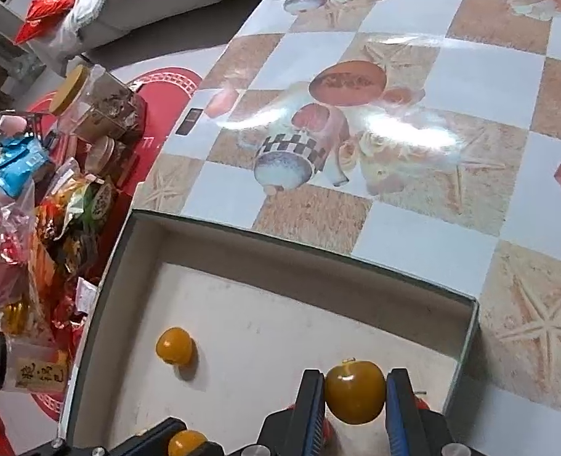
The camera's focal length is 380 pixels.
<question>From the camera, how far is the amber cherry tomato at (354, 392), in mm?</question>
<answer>108 mm.</answer>
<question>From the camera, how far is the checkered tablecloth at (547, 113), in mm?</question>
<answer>159 mm.</answer>
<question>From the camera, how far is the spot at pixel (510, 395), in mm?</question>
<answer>124 mm.</answer>
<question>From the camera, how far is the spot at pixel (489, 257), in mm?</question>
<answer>151 mm.</answer>
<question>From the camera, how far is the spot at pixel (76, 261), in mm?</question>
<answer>561 mm.</answer>
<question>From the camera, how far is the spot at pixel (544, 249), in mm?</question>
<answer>139 mm.</answer>
